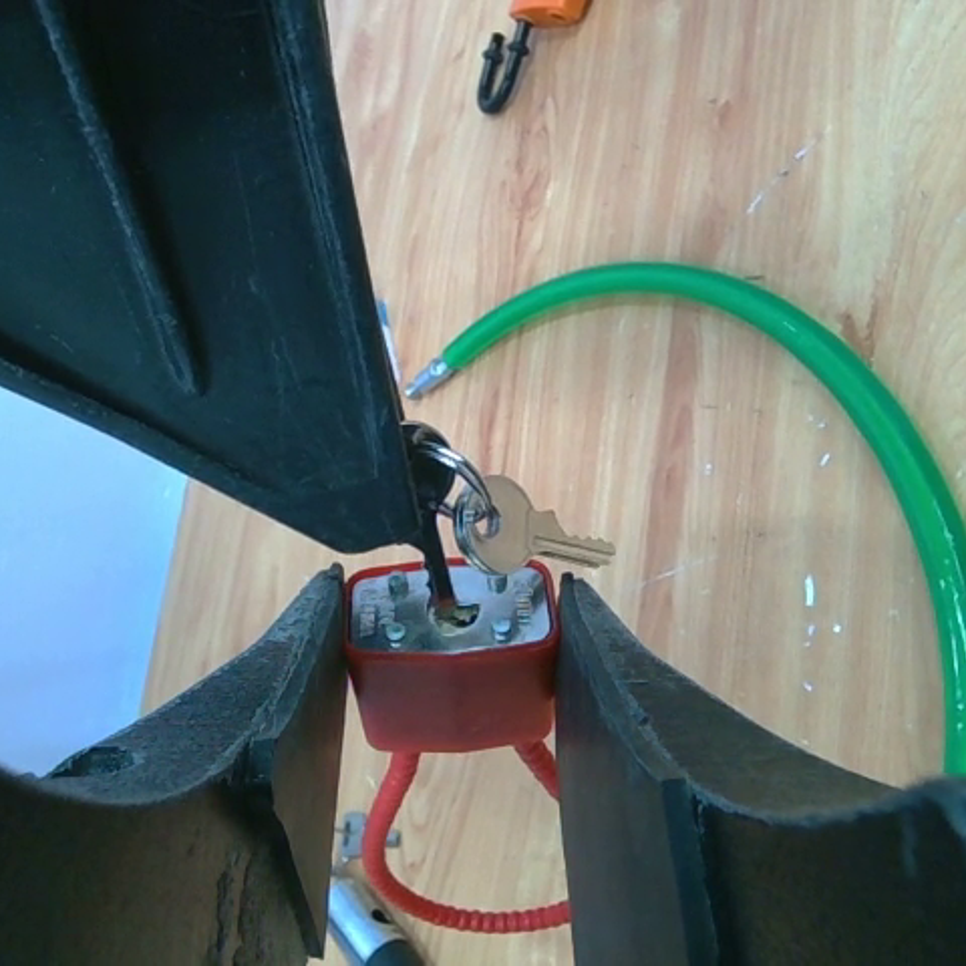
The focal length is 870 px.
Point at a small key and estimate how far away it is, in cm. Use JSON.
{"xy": [530, 534], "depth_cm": 13.0}
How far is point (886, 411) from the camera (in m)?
0.230
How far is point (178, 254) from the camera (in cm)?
9.8
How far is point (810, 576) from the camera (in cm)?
24.7
